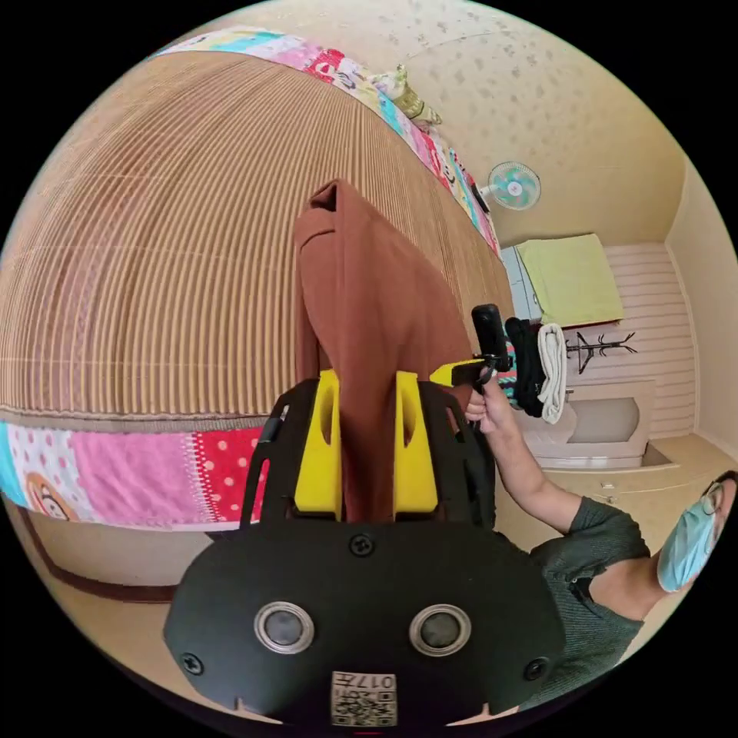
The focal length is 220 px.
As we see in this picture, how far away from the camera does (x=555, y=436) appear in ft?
6.82

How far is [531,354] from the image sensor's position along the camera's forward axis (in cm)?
78.0

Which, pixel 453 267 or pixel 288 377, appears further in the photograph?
pixel 453 267

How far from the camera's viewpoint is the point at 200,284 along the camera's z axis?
15.0cm

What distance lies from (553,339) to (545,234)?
2.27 metres

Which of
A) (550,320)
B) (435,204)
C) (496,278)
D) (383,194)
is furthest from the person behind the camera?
(550,320)

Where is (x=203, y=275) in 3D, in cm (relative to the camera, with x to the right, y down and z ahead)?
(-15.7, -9.4, 15.2)

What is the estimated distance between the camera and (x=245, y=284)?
0.597 feet

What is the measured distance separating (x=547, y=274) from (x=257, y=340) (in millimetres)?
2942

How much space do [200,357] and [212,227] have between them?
134 mm

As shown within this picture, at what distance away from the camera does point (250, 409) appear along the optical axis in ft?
0.60

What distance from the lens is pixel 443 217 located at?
0.63m

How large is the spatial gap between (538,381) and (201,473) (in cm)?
102.9

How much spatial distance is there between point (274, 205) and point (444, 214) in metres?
0.70

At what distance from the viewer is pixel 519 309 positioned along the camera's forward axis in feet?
6.94

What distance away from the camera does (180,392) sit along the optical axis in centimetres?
13.8

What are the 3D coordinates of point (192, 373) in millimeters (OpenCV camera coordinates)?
(-153, -2, 147)

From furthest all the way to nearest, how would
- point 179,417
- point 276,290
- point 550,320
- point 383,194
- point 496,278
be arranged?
point 550,320
point 496,278
point 383,194
point 276,290
point 179,417

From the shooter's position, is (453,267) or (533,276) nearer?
(453,267)

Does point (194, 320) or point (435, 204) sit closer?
point (194, 320)

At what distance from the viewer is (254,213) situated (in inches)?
7.25

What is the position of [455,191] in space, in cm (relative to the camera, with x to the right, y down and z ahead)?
(44.0, -98.3, 84.7)

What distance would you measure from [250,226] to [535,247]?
304.2 centimetres
